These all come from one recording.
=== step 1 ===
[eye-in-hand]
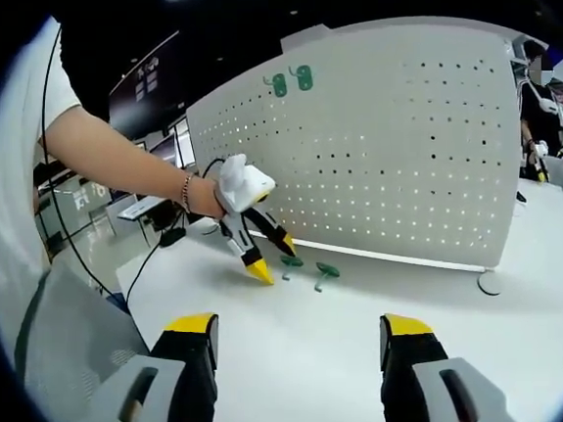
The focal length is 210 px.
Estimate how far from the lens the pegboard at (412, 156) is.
That's 9.3 inches.
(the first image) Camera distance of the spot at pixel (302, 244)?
Close to 16.9 inches.
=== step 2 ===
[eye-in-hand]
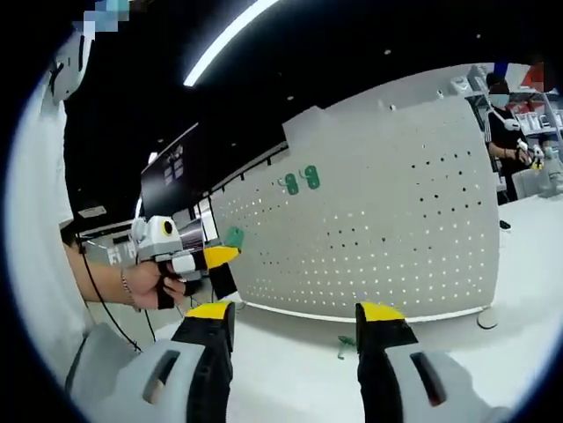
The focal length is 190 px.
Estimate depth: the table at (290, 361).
I'd estimate 10.6 inches.
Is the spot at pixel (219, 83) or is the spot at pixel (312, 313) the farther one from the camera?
It's the spot at pixel (219, 83).
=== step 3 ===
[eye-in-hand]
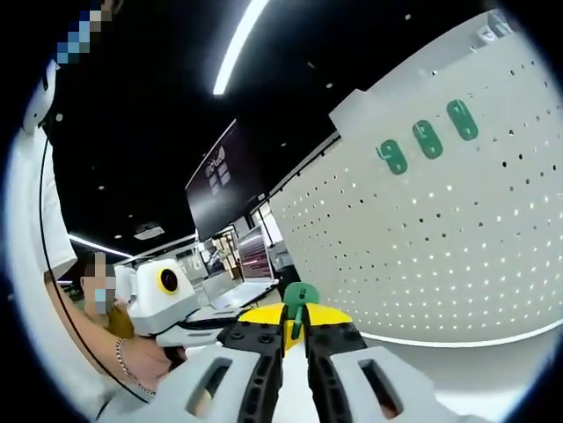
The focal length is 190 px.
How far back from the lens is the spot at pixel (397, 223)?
Somewhere near 8.7 inches.
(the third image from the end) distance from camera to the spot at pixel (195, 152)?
Around 21.7 inches.
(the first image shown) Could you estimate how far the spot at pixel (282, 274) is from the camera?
That's 13.7 inches.
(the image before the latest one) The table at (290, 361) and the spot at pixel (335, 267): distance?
The distance is about 8.1 inches.
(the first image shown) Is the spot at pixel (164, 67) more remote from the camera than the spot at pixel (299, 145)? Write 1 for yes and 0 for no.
1
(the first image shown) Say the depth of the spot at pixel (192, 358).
The spot at pixel (192, 358) sits about 2.5 inches away.
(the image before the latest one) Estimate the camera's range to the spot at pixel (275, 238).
It's 17.1 inches away.
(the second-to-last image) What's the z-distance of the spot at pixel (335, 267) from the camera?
Its depth is about 13.9 inches.
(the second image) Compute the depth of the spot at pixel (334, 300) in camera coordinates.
About 14.5 inches from the camera.
